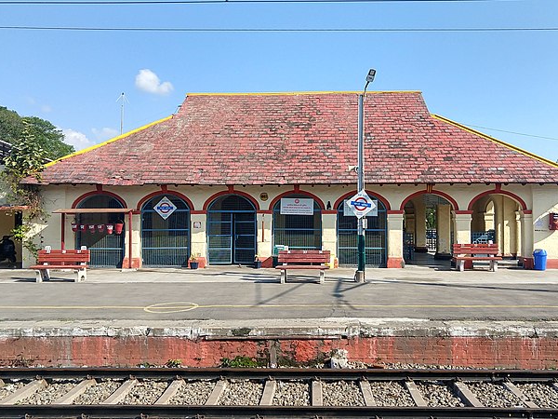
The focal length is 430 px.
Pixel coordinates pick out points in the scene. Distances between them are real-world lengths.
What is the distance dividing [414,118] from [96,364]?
16563mm

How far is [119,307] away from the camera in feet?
31.1

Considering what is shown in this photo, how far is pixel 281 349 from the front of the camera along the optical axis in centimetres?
725

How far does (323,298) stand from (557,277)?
29.5 feet

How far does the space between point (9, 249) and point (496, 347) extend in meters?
18.9

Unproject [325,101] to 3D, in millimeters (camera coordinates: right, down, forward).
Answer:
(2294, -5319, 21093)

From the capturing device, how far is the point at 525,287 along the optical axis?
11603mm

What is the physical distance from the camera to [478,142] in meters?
17.5

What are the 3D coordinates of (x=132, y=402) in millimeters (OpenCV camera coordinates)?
(-2001, 2649, 6043)

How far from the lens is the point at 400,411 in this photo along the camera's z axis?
5393 mm

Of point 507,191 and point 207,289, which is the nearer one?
point 207,289

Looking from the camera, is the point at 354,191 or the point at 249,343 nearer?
the point at 249,343

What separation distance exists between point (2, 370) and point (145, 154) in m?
12.5

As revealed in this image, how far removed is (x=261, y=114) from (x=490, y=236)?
1306 centimetres

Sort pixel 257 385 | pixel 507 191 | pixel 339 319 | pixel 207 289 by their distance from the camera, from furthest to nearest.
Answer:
pixel 507 191 → pixel 207 289 → pixel 339 319 → pixel 257 385

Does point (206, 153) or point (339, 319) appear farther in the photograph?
point (206, 153)

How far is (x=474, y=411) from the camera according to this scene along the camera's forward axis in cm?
533

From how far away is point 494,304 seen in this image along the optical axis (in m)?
9.07

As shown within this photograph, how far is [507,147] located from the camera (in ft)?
56.1

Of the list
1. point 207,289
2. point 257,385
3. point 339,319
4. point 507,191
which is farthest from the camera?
point 507,191

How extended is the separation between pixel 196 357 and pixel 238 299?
298 centimetres

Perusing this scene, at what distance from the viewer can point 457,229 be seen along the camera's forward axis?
16560 mm

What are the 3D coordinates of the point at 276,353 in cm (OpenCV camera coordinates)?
(-3, 242, 724)
